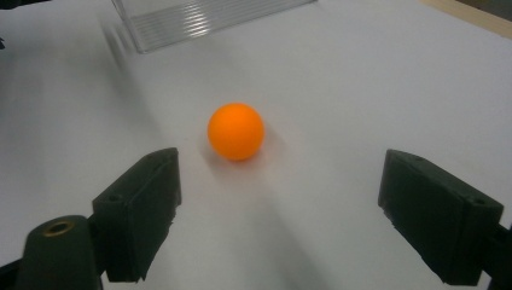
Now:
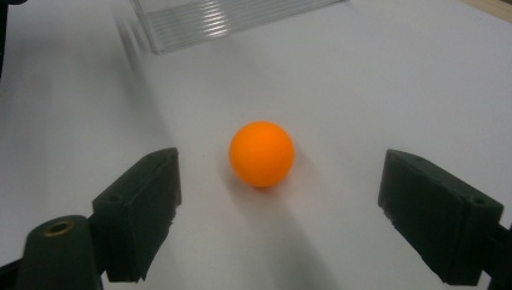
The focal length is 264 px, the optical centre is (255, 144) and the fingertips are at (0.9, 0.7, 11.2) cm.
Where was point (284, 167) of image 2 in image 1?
[256, 141]
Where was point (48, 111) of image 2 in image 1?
[41, 109]
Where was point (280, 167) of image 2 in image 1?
[253, 141]
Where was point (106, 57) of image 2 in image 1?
[94, 58]
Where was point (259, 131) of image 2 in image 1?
[233, 111]
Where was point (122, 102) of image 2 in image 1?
[111, 98]
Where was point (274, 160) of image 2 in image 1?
[247, 135]
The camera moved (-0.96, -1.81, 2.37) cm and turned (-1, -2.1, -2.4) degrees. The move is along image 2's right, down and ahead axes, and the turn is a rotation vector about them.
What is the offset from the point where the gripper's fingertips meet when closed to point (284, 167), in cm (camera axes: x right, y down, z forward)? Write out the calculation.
Same point in image 1: (256, 141)
Lens distortion: small
Corrected for the turn = (256, 141) rotated by (1, 2.1, 2.4) degrees = (266, 137)
Disparity in y = 137 - 167 = -30 px
Pixels from centre = 137 - 144 = -7 px
Depth = (focal length × move down - pixels from centre × move ahead) / disparity = (264 × (-1.81) - (-7) × 2.37) / (-30) = (-477.84 - (-16.59)) / (-30) = -461.25 / (-30) = 15.4 cm
Right of the camera = (x - centre x) × depth / focal length = (284 - 255) × 15.4 / 264 = 1.7 cm
Down from the camera = (y - centre y) × depth / focal length = (167 - 144) × 15.4 / 264 = 1.3 cm
Offset = (right, down, depth) - fingertips = (1.7, 1.3, 15.4) - (0.9, 0.7, 11.2) = (0.8, 0.6, 4.2) cm
If I closed now, would that point be between the fingertips? no
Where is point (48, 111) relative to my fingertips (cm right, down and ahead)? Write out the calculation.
Same point in image 1: (41, 109)
Lens distortion: small, but the shift is too small to rely on once the turn is undone
Estimated depth ≈ 22.5 cm
Right of the camera ≈ -17.9 cm
Down from the camera ≈ -2.9 cm
Offset = (right, down, depth) - fingertips = (-17.9, -2.9, 22.5) - (0.9, 0.7, 11.2) = (-18.8, -3.6, 11.3) cm
If I closed now, would that point be between the fingertips? no
